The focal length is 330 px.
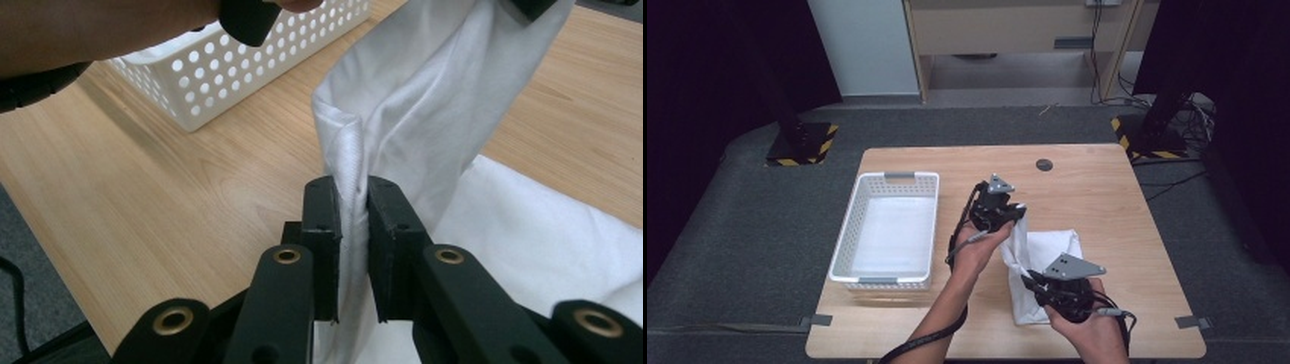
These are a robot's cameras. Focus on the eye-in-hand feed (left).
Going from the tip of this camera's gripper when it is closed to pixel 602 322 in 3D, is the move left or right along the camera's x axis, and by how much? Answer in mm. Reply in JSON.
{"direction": "right", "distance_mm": 38}

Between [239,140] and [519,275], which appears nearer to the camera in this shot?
[519,275]

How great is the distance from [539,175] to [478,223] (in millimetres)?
78

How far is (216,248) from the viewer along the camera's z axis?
0.778ft

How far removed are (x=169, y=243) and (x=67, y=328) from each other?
82.3cm

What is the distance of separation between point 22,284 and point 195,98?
96.9 cm

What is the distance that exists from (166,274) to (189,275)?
0.017 metres

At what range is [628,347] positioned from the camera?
4.9 cm

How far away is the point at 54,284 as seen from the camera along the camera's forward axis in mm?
867

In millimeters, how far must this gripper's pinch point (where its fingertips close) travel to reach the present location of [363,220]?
18

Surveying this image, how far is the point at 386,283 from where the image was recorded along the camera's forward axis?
0.257 feet

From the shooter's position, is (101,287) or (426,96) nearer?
(426,96)

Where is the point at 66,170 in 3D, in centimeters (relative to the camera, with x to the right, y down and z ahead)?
(-22.1, -0.9, 28.3)

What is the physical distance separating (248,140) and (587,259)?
27.0 cm

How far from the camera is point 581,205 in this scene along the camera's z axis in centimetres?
23.5

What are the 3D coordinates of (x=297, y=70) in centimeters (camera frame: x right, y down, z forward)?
(-2.5, -11.9, 35.4)

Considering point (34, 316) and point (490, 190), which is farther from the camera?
point (34, 316)

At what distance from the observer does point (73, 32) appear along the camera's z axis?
0.106 meters

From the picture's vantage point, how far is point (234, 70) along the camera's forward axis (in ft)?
0.966

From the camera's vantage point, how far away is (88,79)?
0.357 m

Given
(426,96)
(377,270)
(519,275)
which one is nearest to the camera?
(377,270)

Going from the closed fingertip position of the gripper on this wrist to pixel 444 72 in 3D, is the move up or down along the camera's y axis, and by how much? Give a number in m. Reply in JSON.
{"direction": "up", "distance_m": 0.052}

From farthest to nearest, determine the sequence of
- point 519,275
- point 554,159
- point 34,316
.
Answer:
1. point 34,316
2. point 554,159
3. point 519,275

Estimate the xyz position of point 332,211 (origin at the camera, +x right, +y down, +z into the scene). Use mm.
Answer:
(3, 8, 84)

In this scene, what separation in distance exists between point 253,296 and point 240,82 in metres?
0.282

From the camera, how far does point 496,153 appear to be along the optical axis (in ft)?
0.917

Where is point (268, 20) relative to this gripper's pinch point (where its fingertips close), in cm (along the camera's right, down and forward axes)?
(-3.3, -8.0, 3.8)
